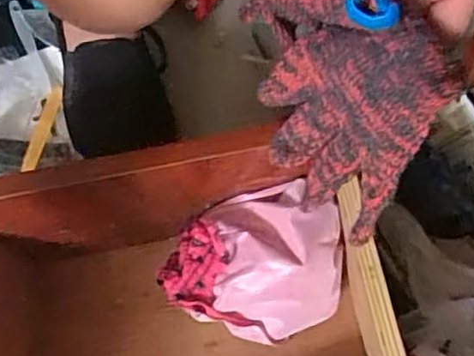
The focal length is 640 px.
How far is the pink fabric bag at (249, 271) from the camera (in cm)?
44.7
